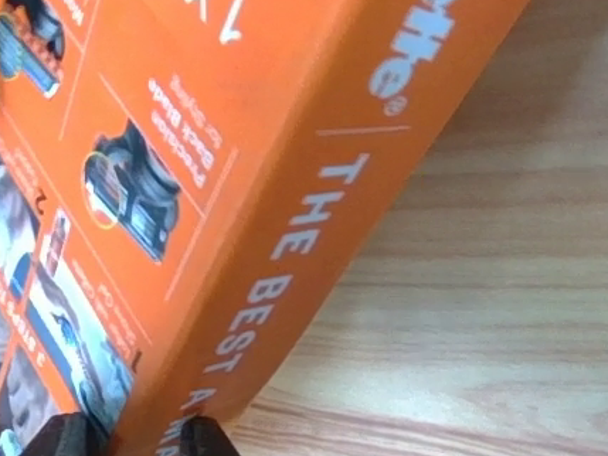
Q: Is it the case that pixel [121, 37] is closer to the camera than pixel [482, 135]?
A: Yes.
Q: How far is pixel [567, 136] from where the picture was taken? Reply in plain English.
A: I'd say 137 millimetres.
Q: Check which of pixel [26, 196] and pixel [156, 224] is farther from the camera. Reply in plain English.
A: Pixel [26, 196] is farther.
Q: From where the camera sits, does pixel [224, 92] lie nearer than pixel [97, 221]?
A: Yes.
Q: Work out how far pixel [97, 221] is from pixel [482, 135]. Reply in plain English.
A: My estimate is 58 millimetres.
